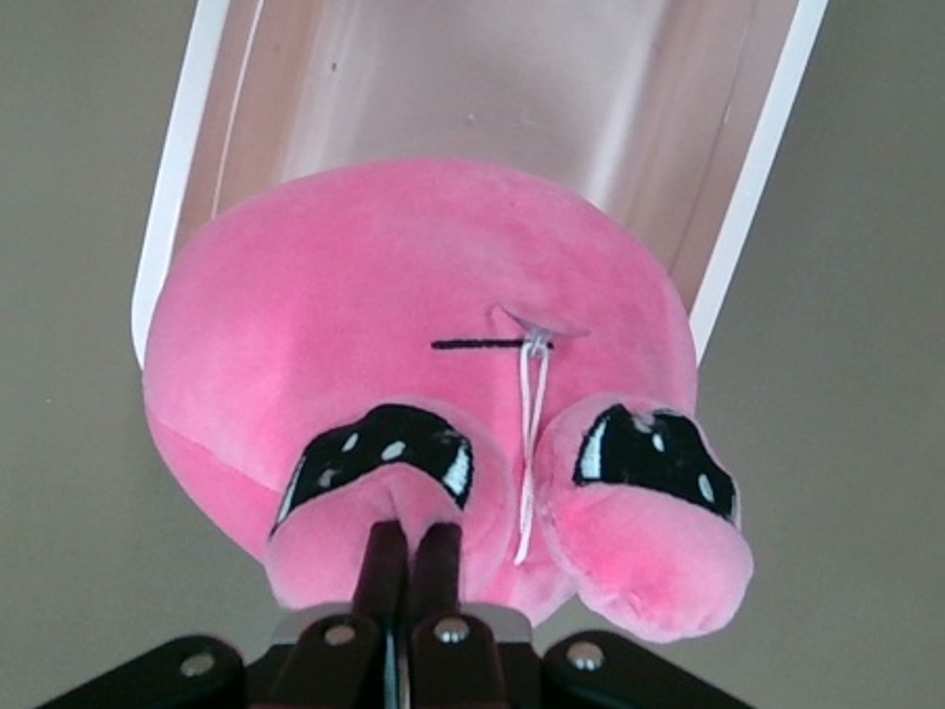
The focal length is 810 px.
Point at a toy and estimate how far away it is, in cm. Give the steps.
Location: (425, 341)
Endpoints: (147, 361), (688, 411)
Size in pixels = √((688 - 147)² + (411 - 361)²) = 543 px
Actual size ≈ 14.0 cm
Distance = focal length · actual size / size in pixels = 810 · 14.0 / 543 = 20.9 cm
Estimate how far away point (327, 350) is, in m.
0.203
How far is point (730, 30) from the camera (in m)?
0.388
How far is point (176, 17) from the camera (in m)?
0.442
